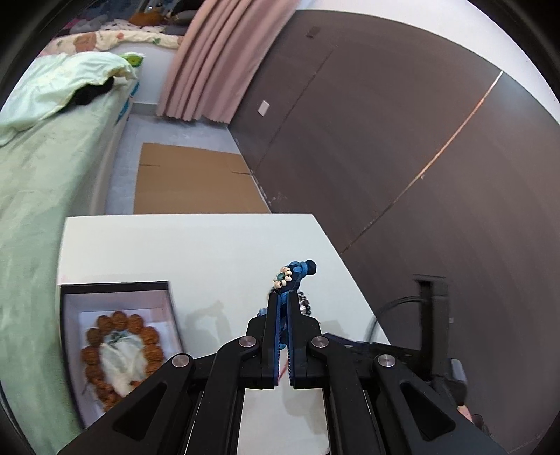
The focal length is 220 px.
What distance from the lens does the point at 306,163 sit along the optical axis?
3.060 feet

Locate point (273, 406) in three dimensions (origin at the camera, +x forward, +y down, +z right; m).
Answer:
(0.182, 0.174, -0.008)

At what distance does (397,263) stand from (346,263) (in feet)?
0.687

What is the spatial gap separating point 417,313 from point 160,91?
1.926m

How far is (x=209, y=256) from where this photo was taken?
0.267 m

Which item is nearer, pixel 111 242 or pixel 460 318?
pixel 111 242

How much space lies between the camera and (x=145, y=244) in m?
0.226

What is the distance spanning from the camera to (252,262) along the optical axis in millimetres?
297

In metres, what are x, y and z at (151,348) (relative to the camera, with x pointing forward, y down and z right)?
(0.147, 0.092, -0.114)

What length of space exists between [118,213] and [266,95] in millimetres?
1109

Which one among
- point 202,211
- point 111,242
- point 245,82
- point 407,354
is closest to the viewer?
point 407,354

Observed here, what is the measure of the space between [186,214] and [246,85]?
1.485 m

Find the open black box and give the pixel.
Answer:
(68, 347)

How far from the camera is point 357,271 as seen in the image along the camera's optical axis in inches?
29.76

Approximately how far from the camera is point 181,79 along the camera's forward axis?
99.8 centimetres

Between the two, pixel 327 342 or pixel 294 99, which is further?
pixel 294 99

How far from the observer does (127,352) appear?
0.132m

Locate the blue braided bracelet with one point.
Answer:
[296, 275]

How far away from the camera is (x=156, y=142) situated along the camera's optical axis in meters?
1.042
